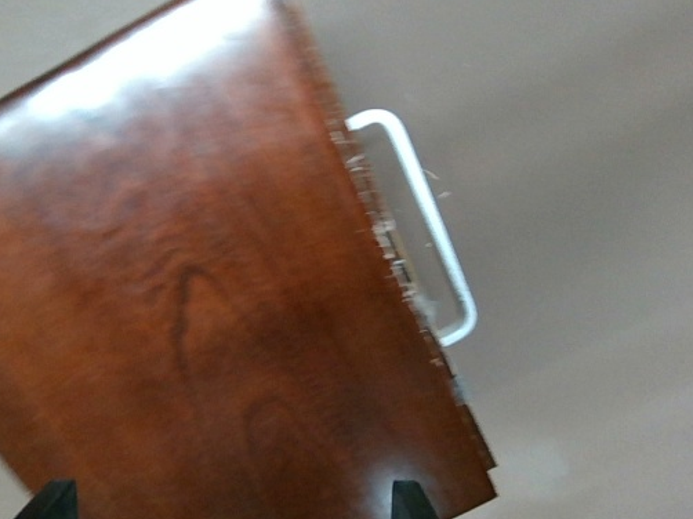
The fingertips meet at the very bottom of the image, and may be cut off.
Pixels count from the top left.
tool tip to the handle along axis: 36.6 cm
